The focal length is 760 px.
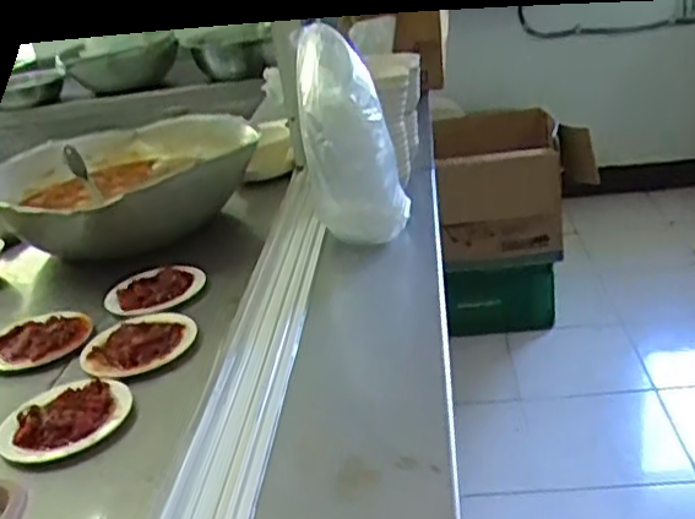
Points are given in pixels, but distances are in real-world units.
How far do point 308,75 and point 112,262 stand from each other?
1.606 ft

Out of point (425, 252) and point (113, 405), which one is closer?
point (113, 405)

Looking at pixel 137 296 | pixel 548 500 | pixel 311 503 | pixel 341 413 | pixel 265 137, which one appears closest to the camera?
pixel 311 503

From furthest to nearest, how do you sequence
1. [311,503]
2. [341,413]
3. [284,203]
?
[284,203], [341,413], [311,503]

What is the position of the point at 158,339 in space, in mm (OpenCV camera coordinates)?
(-240, 102, 966)

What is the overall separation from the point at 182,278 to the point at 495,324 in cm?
175.8

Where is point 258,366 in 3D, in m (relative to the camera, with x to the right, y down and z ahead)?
(-0.103, 0.123, 0.868)

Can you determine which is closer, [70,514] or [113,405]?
[70,514]

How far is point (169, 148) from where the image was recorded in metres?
1.569

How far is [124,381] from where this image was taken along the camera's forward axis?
36.13 inches

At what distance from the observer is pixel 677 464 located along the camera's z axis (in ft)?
7.756

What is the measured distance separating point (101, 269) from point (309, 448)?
2.320 ft

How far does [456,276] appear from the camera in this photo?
2.428m

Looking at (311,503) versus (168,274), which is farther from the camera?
(168,274)

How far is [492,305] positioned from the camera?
2.609 m

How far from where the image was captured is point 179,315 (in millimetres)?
1041

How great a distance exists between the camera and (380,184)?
1.108 metres

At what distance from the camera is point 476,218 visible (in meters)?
2.314

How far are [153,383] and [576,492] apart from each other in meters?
1.410

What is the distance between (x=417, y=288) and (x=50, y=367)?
543 millimetres

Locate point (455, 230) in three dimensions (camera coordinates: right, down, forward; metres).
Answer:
(0.336, -0.090, 2.353)

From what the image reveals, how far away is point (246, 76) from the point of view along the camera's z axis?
105.26 inches

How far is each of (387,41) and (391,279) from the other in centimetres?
82.9
